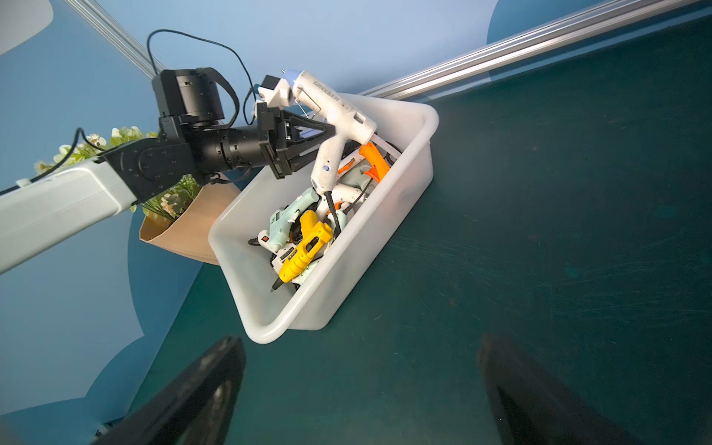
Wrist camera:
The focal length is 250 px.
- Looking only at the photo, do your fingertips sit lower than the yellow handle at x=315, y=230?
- Yes
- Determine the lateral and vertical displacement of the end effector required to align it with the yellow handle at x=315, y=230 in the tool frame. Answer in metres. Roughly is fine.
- Left: 0.07 metres, down: 0.13 metres
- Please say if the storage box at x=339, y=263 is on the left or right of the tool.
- Left
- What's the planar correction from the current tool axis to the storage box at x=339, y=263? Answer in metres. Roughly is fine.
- Left: 0.03 metres, down: 0.13 metres
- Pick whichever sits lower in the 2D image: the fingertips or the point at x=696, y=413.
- The point at x=696, y=413
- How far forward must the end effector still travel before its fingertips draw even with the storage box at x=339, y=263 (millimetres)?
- 221 millimetres
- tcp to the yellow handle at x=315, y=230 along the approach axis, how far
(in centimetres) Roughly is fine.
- 30 centimetres
